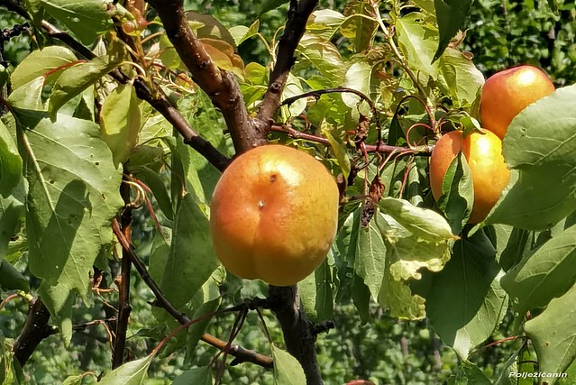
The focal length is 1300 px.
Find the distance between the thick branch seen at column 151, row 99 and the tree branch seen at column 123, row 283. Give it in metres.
Around 0.136 metres
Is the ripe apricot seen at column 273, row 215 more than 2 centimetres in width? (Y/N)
Y
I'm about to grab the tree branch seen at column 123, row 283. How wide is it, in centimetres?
Around 0.5 centimetres
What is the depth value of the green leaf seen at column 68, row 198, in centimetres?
Around 45.5 centimetres
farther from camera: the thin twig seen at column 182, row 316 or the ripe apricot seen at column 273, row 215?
The thin twig
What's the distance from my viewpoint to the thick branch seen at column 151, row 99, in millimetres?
Around 464 millimetres
